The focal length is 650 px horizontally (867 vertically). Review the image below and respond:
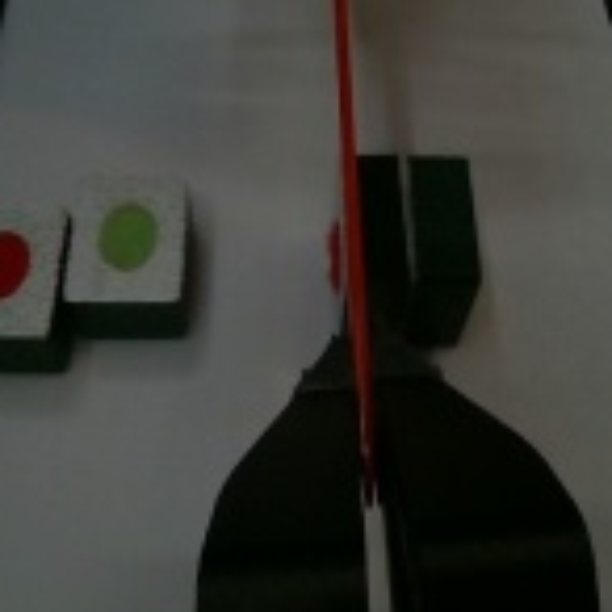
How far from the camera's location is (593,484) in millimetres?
209

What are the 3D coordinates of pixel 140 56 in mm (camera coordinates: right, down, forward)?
(-71, -80, 277)

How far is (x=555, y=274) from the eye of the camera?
0.785 ft

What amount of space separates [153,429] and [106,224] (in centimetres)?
5.4

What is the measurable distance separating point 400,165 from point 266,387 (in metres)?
0.071

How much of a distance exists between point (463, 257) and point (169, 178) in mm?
119

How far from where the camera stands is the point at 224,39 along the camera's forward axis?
282mm

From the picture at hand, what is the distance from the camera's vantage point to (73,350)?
8.82 inches

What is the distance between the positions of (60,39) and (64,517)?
0.521ft

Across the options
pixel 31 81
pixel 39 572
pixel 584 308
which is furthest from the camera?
pixel 31 81

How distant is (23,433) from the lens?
0.213 m

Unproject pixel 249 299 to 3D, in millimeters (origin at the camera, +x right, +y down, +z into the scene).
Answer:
(-20, -2, 233)

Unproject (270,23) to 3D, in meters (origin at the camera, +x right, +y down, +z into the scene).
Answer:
(-0.016, -0.095, 0.287)

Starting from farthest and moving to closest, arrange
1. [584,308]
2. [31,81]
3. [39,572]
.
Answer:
[31,81], [584,308], [39,572]

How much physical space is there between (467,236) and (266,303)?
0.242 feet

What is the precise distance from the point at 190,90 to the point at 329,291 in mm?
93

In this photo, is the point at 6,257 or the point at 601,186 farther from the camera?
the point at 601,186

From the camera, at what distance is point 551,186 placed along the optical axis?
255 mm

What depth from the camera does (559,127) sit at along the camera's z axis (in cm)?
26.7

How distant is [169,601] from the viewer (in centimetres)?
19.4

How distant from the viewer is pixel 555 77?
10.97 inches

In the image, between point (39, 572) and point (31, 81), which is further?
point (31, 81)

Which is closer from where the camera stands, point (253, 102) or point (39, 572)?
point (39, 572)
